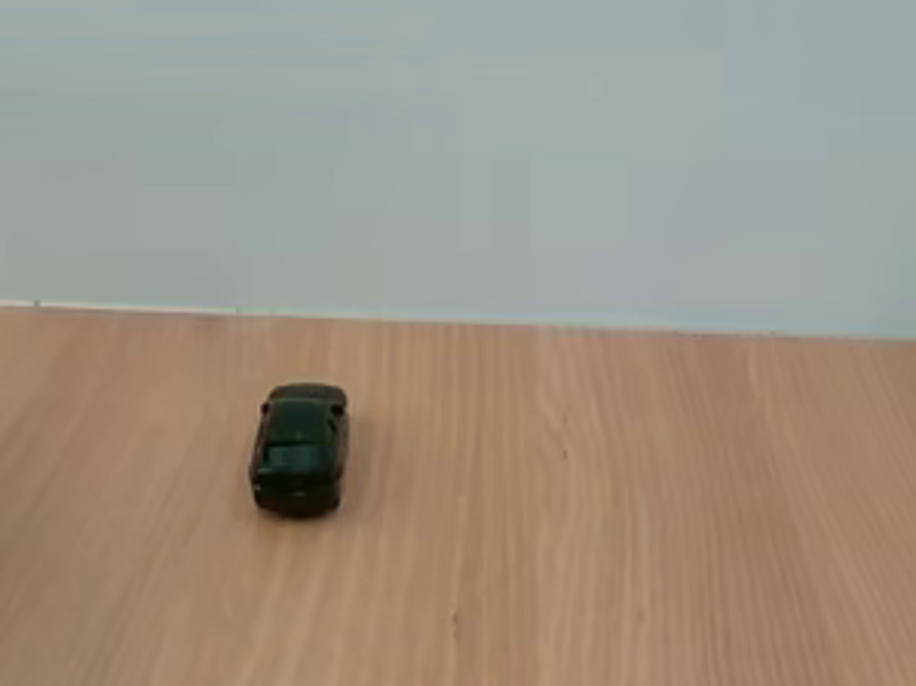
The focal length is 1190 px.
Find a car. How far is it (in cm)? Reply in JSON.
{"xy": [295, 445], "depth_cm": 36.8}
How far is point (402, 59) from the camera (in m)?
0.428
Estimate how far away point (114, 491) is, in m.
0.379
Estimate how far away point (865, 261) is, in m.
0.475
